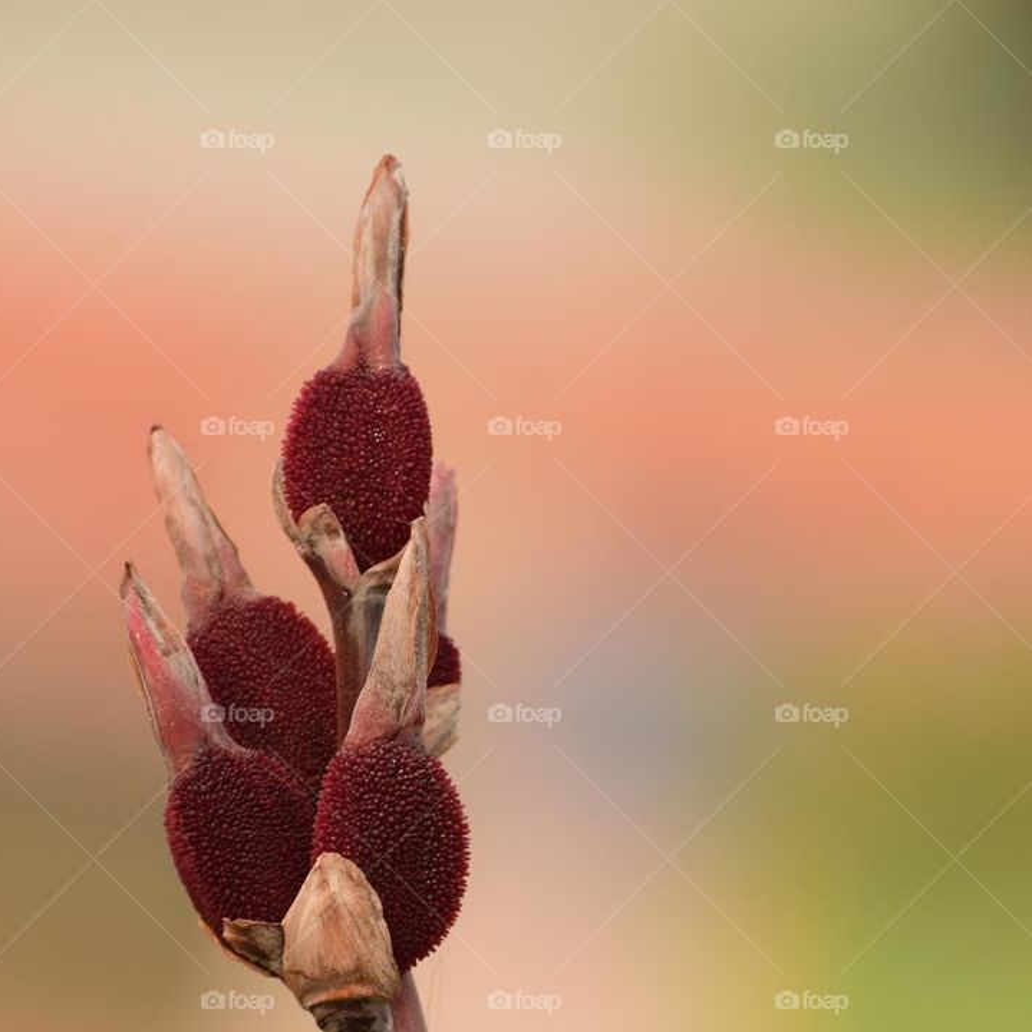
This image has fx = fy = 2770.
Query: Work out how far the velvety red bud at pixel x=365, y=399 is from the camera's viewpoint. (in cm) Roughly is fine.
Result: 27
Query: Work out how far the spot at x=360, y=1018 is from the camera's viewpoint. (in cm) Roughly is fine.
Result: 26
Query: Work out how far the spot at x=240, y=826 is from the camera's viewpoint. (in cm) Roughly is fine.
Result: 26
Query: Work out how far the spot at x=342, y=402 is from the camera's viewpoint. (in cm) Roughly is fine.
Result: 27
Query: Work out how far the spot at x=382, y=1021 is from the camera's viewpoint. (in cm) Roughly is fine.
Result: 26
